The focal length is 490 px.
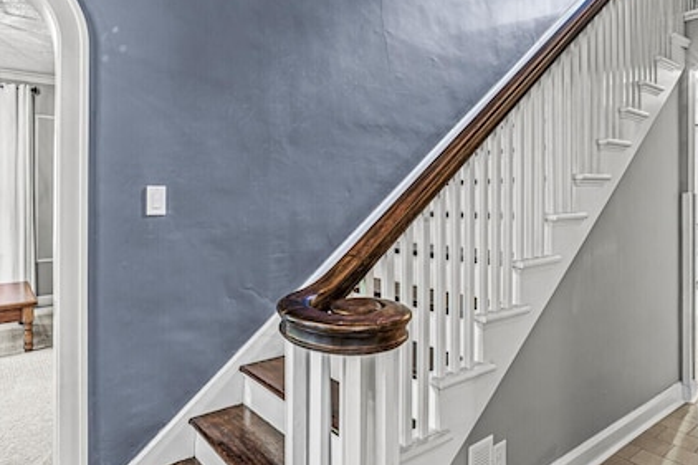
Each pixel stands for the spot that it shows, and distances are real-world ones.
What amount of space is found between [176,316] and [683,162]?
3.01 meters

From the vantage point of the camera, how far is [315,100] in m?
2.32

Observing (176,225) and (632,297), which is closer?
(176,225)

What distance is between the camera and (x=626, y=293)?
2577mm

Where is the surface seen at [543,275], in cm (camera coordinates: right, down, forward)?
(76, 16, 195)

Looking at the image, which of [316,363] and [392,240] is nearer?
[316,363]

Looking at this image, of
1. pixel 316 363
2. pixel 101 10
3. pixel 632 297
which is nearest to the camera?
pixel 316 363

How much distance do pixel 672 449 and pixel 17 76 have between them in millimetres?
6072

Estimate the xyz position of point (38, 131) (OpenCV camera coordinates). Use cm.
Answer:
(-323, -106, 497)

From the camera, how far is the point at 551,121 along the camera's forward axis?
1.96m

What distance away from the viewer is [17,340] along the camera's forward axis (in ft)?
13.5

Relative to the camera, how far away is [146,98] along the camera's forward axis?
1.83 meters

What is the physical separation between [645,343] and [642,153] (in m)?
1.05

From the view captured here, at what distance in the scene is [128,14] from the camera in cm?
178

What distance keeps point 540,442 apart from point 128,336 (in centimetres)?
171

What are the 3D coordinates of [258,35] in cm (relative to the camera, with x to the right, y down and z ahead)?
(-40, -88, 210)

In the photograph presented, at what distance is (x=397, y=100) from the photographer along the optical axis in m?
2.69

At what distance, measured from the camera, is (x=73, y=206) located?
1720mm

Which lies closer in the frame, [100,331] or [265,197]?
[100,331]

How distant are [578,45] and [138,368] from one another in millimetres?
2229

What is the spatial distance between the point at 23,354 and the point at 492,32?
13.6ft

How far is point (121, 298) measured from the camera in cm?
184

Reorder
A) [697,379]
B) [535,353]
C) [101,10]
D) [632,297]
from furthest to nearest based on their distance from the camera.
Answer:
[697,379] → [632,297] → [535,353] → [101,10]
